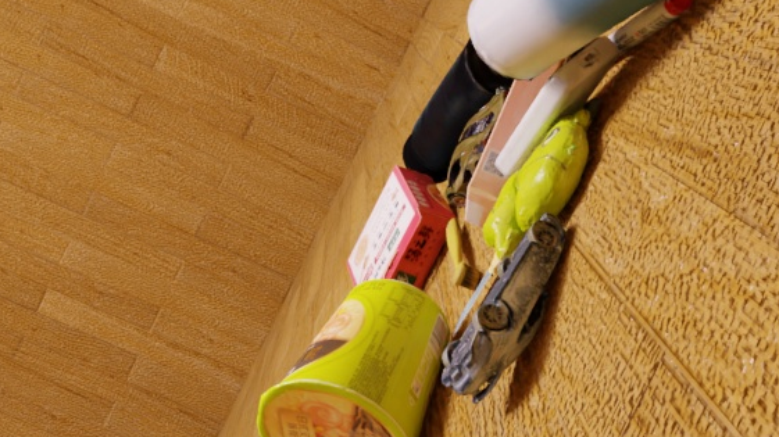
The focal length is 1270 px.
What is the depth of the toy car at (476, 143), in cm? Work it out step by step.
Endpoints: (501, 90), (454, 212)
Actual size ≈ 10.9 cm
Size in pixels = √((501 - 454)² + (212 - 90)²) = 131 px
Depth = focal length · actual size / size in pixels = 1270 · 10.9 / 131 = 105.7 cm
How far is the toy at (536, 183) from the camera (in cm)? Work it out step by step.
Endpoints: (592, 113), (483, 241)
Actual size ≈ 10.3 cm
Size in pixels = √((592 - 483)² + (241 - 113)²) = 168 px
Depth = focal length · actual size / size in pixels = 1270 · 10.3 / 168 = 77.9 cm
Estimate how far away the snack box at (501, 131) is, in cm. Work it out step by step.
Endpoints: (550, 69), (474, 233)
Actual size ≈ 13.3 cm
Size in pixels = √((550 - 474)² + (233 - 69)²) = 181 px
Depth = focal length · actual size / size in pixels = 1270 · 13.3 / 181 = 93.3 cm
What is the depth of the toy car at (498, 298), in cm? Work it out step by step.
Endpoints: (558, 218), (459, 394)
Actual size ≈ 11.4 cm
Size in pixels = √((558 - 459)² + (394 - 218)²) = 202 px
Depth = focal length · actual size / size in pixels = 1270 · 11.4 / 202 = 71.7 cm
